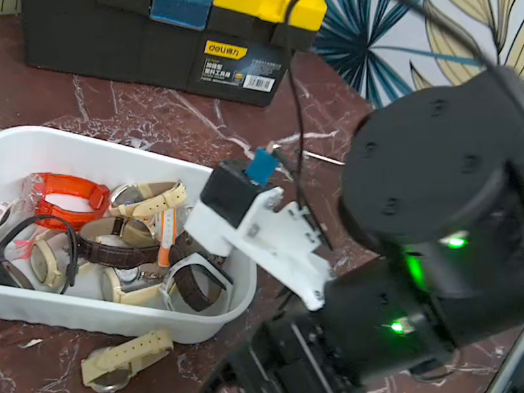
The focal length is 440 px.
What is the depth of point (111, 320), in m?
0.348
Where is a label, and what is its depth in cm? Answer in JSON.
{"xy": [238, 66], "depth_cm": 58.7}
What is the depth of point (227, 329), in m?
0.427
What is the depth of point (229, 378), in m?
0.217
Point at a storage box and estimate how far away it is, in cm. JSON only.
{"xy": [20, 151], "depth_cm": 39.8}
